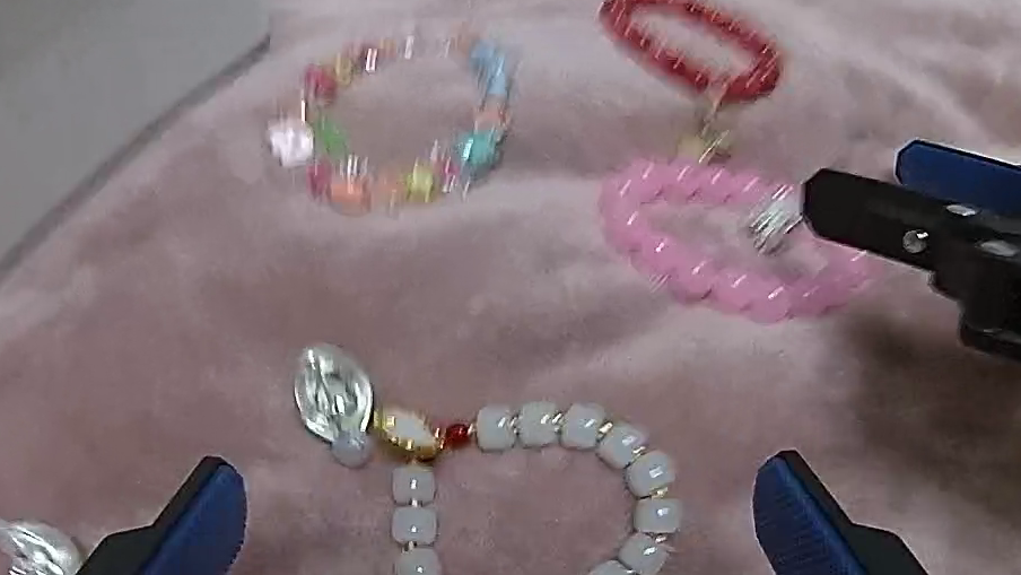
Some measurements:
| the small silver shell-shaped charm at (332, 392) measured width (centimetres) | 1.9 |
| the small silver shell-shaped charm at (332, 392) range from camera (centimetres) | 16.3 |
